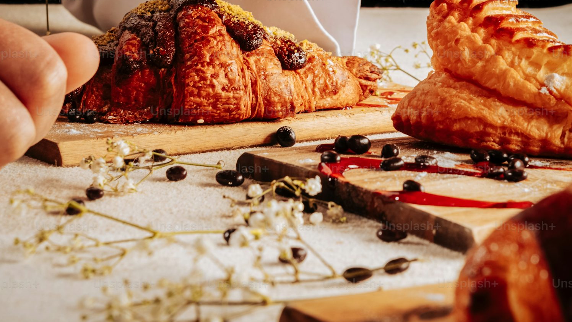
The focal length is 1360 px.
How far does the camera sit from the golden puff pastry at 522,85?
68 centimeters.
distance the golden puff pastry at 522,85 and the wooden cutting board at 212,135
16 centimeters.
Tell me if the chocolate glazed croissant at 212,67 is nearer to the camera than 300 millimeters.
No.
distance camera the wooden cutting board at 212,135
70 centimeters.
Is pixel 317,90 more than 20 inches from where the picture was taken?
Yes.
